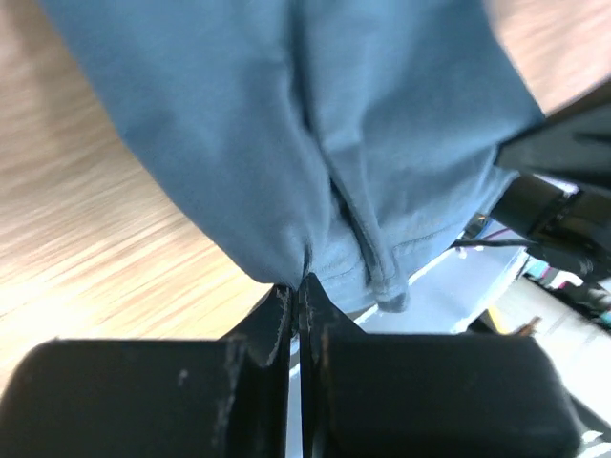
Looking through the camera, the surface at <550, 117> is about 191 millimetres away.
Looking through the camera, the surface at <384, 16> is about 181 millimetres away.
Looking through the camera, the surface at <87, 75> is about 125 millimetres away.
